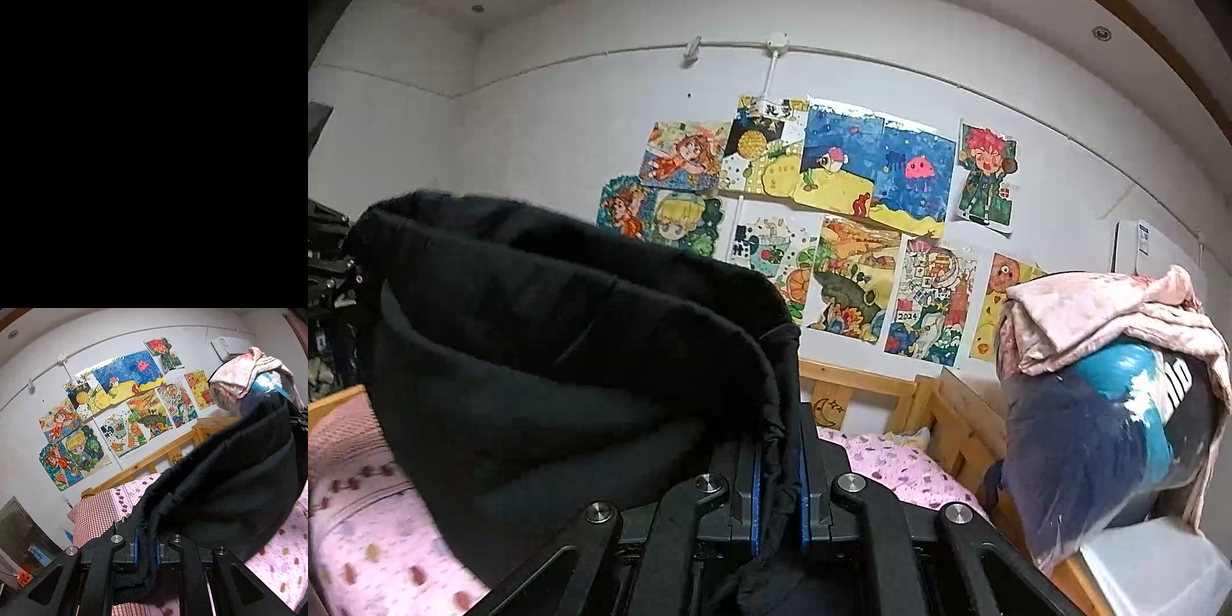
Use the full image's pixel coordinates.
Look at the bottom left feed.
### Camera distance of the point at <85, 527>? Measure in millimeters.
About 474 mm

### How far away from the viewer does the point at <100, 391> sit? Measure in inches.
About 37.5 in

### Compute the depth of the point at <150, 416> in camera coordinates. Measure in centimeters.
About 112.3 cm

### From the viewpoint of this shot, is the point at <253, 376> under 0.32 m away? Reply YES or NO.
NO

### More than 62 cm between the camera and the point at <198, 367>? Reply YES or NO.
YES

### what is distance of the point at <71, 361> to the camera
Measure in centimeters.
About 81.0 cm

